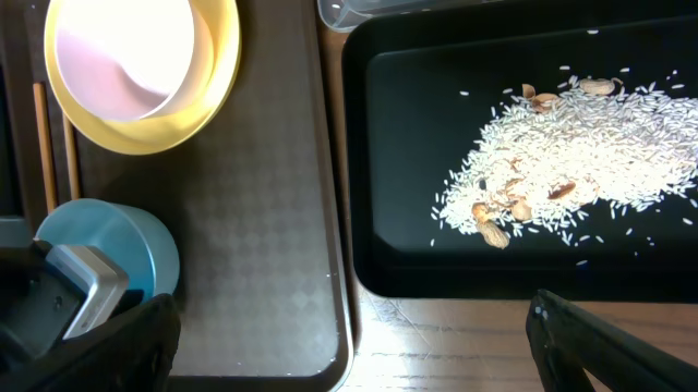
1. Want to know: the chopstick located at column 39, row 92 or the black tray located at column 488, row 48, nearer the gripper tips?
The black tray.
2. I need to line up with the yellow-green plate located at column 139, row 137. How far sideways, in millimeters?
Left: 183mm.
3. Along the approach vector, what's the offset from the TCP to the yellow-green plate located at column 139, row 137, in millimeters?
228mm.
